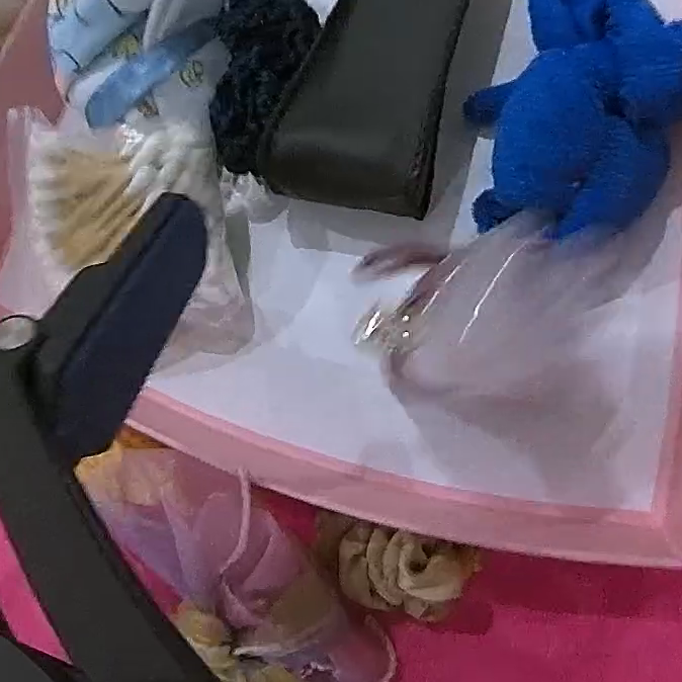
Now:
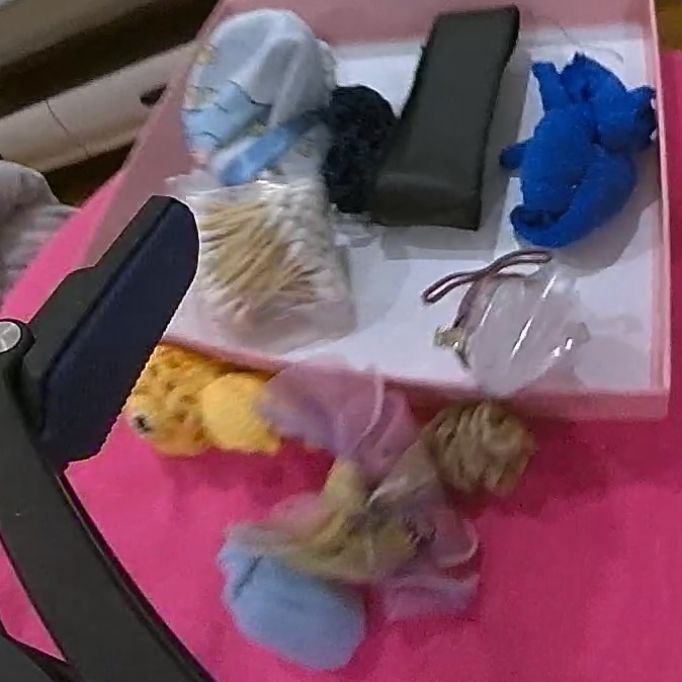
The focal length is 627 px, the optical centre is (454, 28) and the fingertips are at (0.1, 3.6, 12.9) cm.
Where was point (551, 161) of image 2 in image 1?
[545, 142]
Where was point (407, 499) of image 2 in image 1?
[286, 658]
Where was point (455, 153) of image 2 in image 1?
[397, 101]
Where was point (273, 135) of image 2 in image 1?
[151, 55]
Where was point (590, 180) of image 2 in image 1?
[600, 177]
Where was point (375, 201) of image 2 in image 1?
[273, 170]
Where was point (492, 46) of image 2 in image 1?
out of view
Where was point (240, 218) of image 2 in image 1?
[94, 176]
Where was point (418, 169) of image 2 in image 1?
[339, 125]
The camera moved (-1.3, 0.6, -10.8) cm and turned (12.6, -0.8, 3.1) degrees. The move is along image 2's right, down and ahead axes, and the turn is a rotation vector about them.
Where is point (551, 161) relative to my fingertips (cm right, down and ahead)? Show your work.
In image 1: (545, 142)
Lens distortion: small
With the camera's turn undone = (545, 142) rotated by (-12.6, 0.8, -3.1) degrees = (571, 287)
Disparity in y = 287 − 161 = 126 px
Pixels from centre = 287 − 28 = 259 px
Depth = (focal length × move down − pixels from centre × move ahead) / disparity = (627 × 0.6 − 259 × (-10.8)) / 126 = (376.2 − (-2797.2)) / 126 = 3173.4 / 126 = 25.2 cm
Right of the camera ≈ 4.0 cm
Down from the camera ≈ 5.5 cm
Offset = (right, down, depth) − fingertips = (4.0, 5.5, 25.2) − (0.1, 3.6, 12.9) = (3.9, 1.9, 12.3) cm
Would closing now pinch that exact spot? no
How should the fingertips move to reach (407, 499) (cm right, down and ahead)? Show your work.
In image 1: (286, 658)
Lens distortion: too large to triangulate
Estimated depth ≈ 16.2 cm
Right of the camera ≈ -1.5 cm
Down from the camera ≈ 15.4 cm
Offset = (right, down, depth) − fingertips = (-1.5, 15.4, 16.2) − (0.1, 3.6, 12.9) = (-1.6, 11.8, 3.3) cm
Would closing now pinch that exact spot? no
